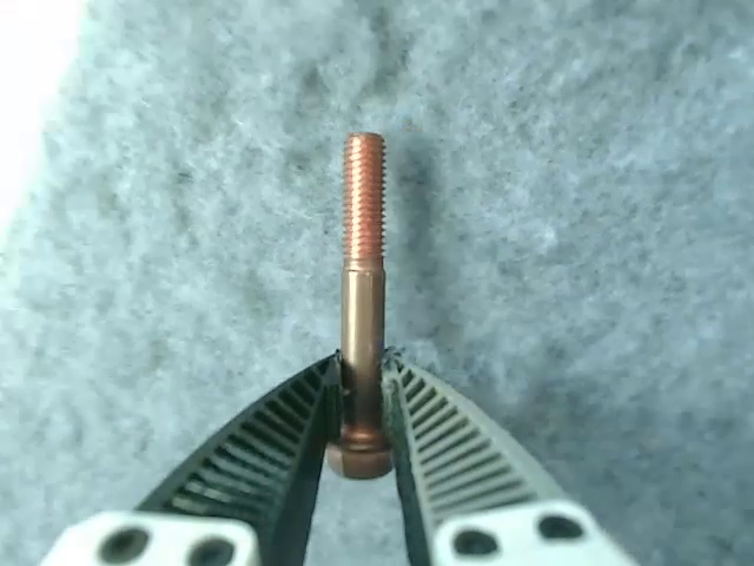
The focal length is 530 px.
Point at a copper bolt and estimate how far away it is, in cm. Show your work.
Pixel: (362, 296)
Opposite edges: (359, 133), (359, 478)
Apparent size = 478 - 133 = 345 px
Actual size ≈ 7.6 cm
Distance from the camera = focal length × actual size / apparent size = 530 × 7.6 / 345 = 11.7 cm
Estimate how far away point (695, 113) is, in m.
0.109
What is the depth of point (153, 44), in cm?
13.9
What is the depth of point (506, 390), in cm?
12.9
